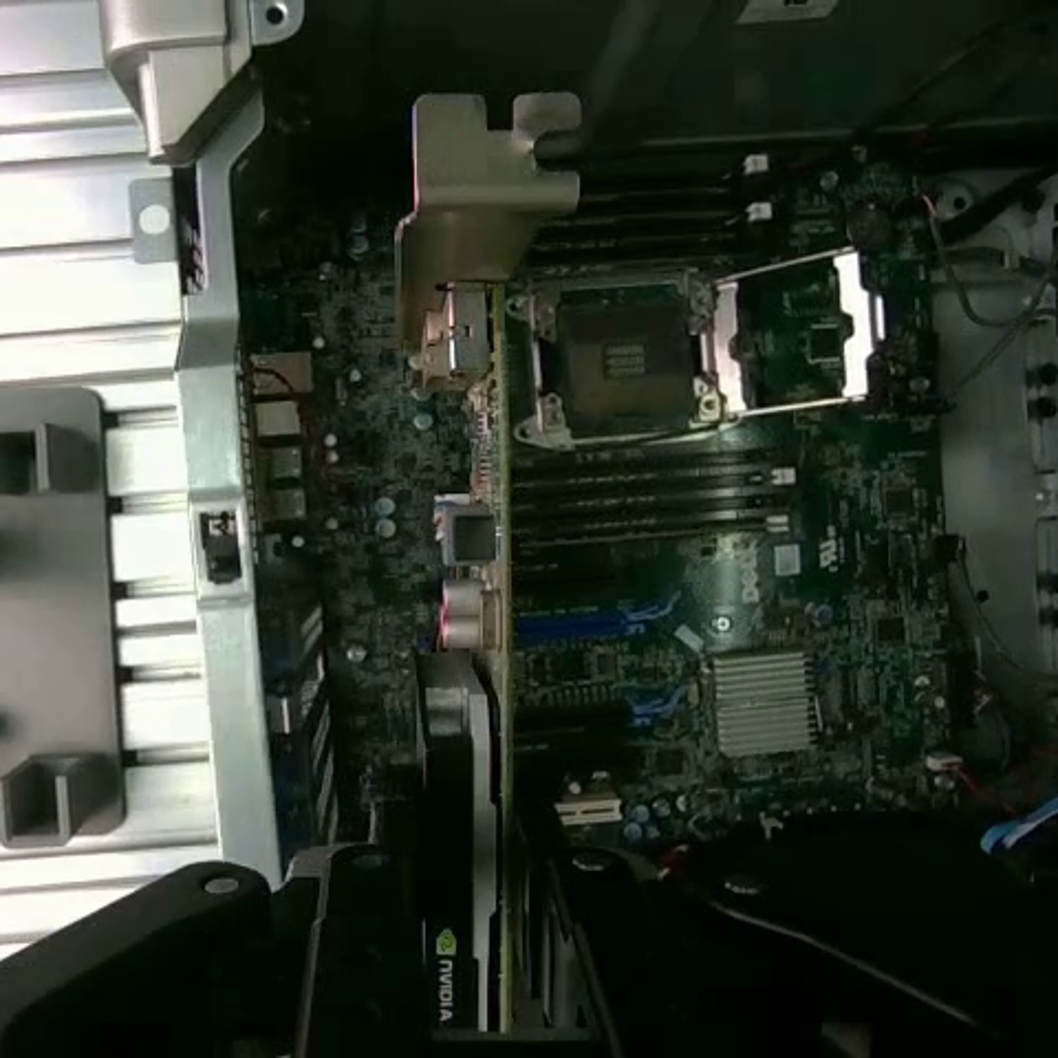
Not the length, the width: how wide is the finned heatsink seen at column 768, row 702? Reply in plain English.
The finned heatsink seen at column 768, row 702 measures 43 millimeters across.
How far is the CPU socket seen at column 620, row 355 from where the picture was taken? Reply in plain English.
Measured from the camera, the CPU socket seen at column 620, row 355 is 385 millimeters away.
